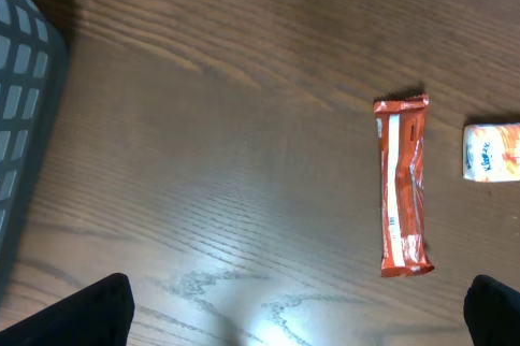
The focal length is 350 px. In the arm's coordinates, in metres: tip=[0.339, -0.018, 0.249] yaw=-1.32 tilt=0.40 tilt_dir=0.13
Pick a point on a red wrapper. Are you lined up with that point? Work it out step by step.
Red wrapper: at (401, 115)
Spot straight below the gripper: (283, 187)
Offset right in the picture ≈ 0.115 m
Offset up in the picture ≈ 0.073 m
Picture right, in the arm's axes = (cos(yaw), sin(yaw)) = (cos(-1.32), sin(-1.32)) = (0.248, -0.969)
Picture up, in the arm's axes = (-sin(yaw), cos(yaw)) = (0.969, 0.248)
Move = offset right × picture right + offset up × picture up = 0.115 × (0.248, -0.969) + 0.073 × (0.969, 0.248) = (0.099, -0.093) m
Target = tip + move = (0.339, -0.018) + (0.099, -0.093) = (0.438, -0.111) m
Length of the move = √(0.099² + (-0.093)²) = 0.136 m
Lined up (within 0.02 m)? 0.136 ≥ 0.02, so no
